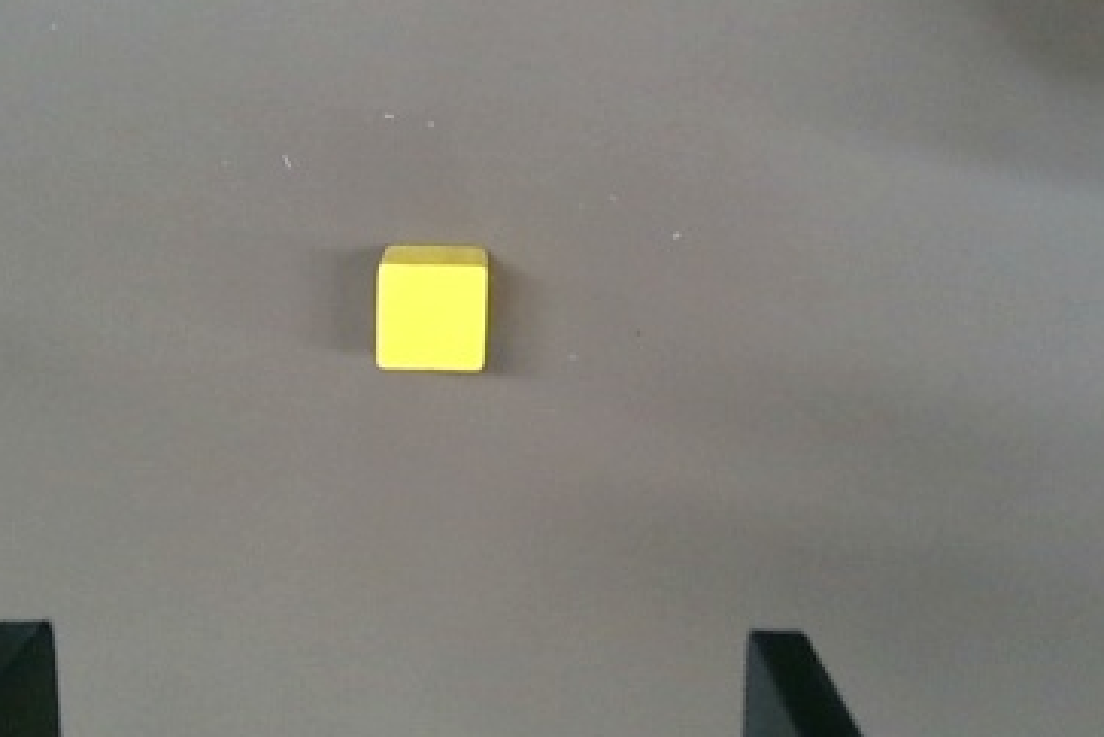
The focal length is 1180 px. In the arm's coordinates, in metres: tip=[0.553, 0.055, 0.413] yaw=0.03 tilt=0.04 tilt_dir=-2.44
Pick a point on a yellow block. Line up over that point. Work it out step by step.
Yellow block: pixel (432, 289)
Spot straight below the gripper: (483, 235)
Error right in the image ≈ -0.023 m
Error up in the image ≈ -0.016 m
Image right, in the arm's axes = (cos(yaw), sin(yaw)) = (cos(0.03), sin(0.03)) = (1.000, 0.030)
Image up, in the arm's axes = (-sin(yaw), cos(yaw)) = (-0.030, 1.000)
Move = error right * image right + error up * image up = -0.023 * (1.000, 0.030) + (-0.016) * (-0.030, 1.000) = (-0.023, -0.017) m
Goal = tip + move = (0.553, 0.055) + (-0.023, -0.017) = (0.530, 0.038) m
Length of the move = sqrt((-0.023)^2 + (-0.017)^2) = 0.029 m
Lined up to begin with (within 0.02 m)? 0.029 >= 0.02, so no
